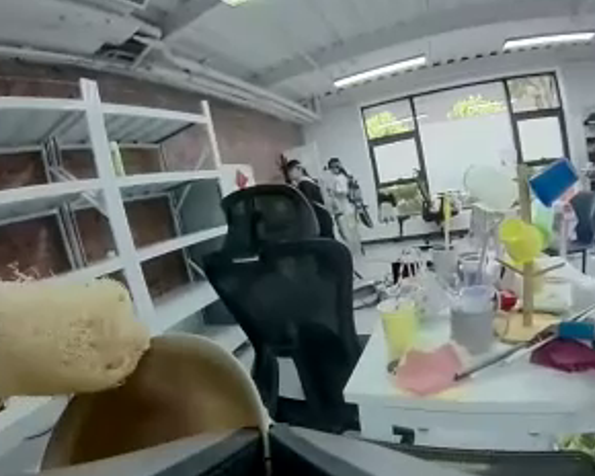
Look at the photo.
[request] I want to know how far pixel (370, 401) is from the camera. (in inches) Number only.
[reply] 19.0
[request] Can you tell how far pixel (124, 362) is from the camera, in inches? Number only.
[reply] 4.3
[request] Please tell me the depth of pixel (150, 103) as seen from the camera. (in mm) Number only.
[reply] 2455
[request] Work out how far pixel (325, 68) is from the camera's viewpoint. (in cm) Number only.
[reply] 357.9
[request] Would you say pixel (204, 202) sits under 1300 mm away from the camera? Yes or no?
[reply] no
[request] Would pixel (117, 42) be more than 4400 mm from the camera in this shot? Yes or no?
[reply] no
